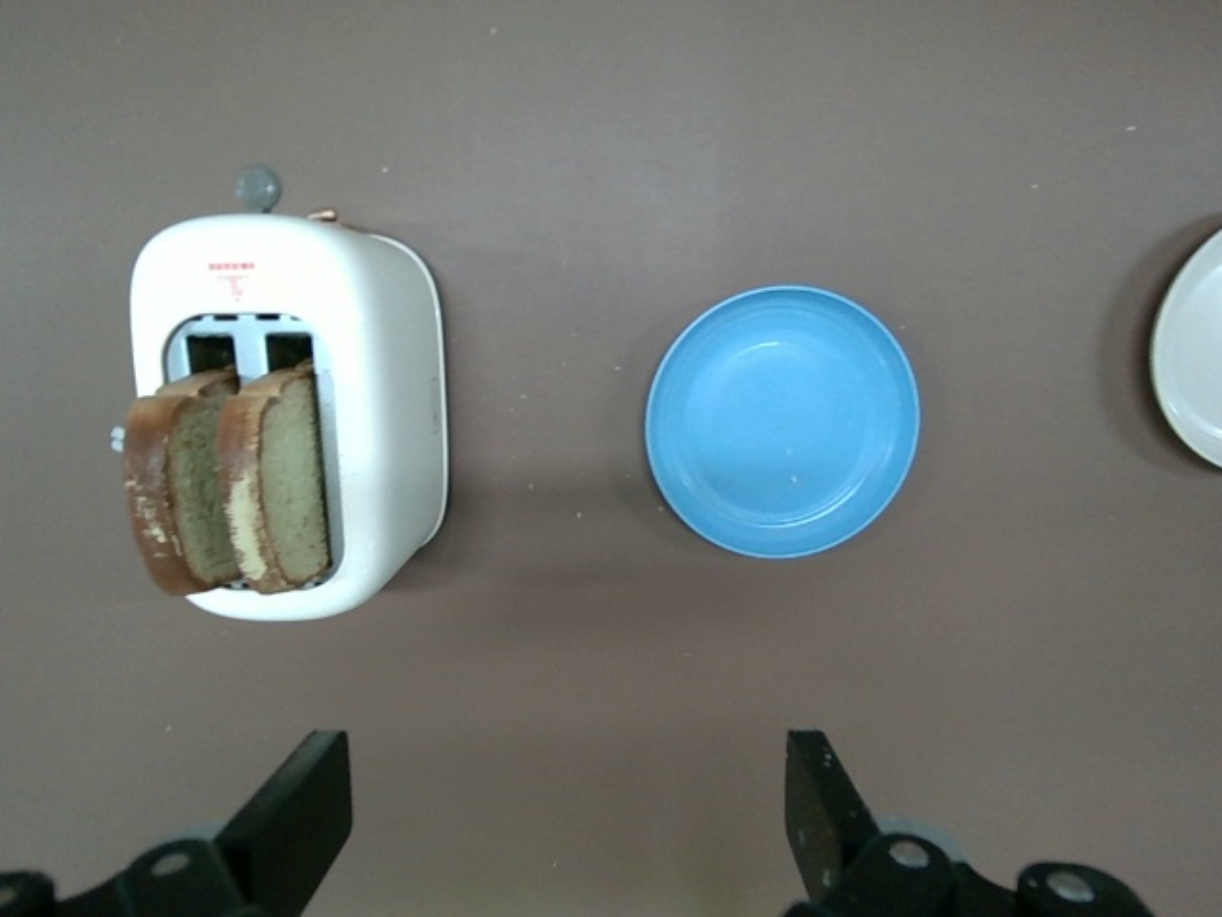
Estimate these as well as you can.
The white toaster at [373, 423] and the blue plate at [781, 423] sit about 30 cm from each other.
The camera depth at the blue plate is 55 cm.
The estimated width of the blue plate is 20 cm.
